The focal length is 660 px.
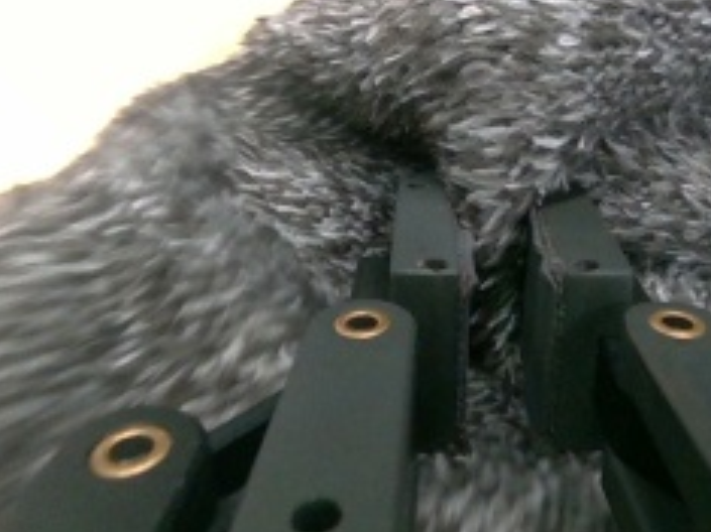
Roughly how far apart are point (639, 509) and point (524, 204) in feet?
0.154

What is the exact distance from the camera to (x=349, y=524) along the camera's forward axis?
0.053 meters

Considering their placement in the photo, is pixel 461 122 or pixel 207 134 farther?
pixel 207 134

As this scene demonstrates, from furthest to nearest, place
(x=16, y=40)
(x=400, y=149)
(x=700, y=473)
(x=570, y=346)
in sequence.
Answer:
(x=16, y=40) → (x=400, y=149) → (x=570, y=346) → (x=700, y=473)

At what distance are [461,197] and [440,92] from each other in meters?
0.017

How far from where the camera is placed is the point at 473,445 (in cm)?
9.5

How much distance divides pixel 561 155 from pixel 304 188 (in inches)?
1.80

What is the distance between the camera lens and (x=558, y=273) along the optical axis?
8.1 cm

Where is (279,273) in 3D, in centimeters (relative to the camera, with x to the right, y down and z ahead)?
(-1.2, 0.1, 11.2)

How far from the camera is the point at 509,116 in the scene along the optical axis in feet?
0.321

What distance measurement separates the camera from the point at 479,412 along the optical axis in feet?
0.321

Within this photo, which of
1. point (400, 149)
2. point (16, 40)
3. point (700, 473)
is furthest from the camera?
point (16, 40)

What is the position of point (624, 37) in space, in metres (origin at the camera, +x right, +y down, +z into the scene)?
(0.042, -0.035, 0.095)

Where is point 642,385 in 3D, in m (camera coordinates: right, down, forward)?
(0.031, 0.013, 0.067)

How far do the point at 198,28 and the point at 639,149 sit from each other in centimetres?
26.1

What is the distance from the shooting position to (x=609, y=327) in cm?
8.1

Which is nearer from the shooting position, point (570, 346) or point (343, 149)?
point (570, 346)

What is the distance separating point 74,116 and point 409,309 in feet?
0.777

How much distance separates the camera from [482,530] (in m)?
0.090

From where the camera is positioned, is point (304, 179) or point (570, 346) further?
point (304, 179)

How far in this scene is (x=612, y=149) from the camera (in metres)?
0.105

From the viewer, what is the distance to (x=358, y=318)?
0.260 feet
